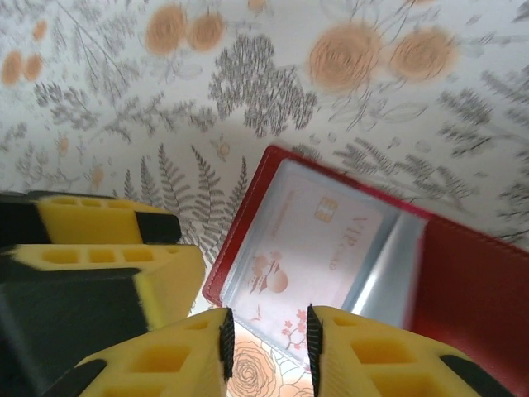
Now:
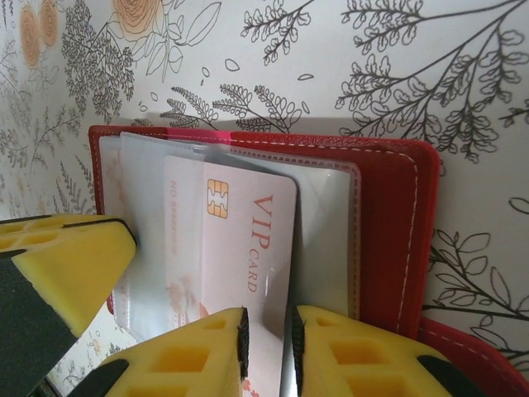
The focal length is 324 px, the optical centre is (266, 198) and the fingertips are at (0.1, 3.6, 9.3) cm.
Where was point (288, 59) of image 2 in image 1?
[471, 161]
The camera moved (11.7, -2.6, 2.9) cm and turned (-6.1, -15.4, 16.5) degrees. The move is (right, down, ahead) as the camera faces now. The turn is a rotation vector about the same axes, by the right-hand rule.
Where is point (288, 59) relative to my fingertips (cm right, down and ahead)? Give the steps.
Match in image 1: (471, 161)
Lens distortion: small
Corrected for the turn = (471, 161) rotated by (6.1, 15.4, -16.5) degrees = (599, 23)
Shift in x = 599 - 288 = 311 px
Pixels from centre = 599 - 266 = 333 px
Depth = (focal length * move right - pixels from centre * move ahead) / shift = (324 * 11.7 - 333 * 2.9) / 311 = (3790.8 - 965.7) / 311 = 2825.1 / 311 = 9.1 cm
Right of the camera = (x - centre x) * depth / focal length = (288 - 266) * 9.1 / 324 = 0.6 cm
Down from the camera = (y - centre y) * depth / focal length = (59 - 198) * 9.1 / 324 = -3.9 cm
From the fingertips = (right, down, depth) - fingertips = (0.6, -3.9, 9.1) - (0.1, 3.6, 9.3) = (0.5, -7.5, -0.2) cm
Is that point where the fingertips would close? no
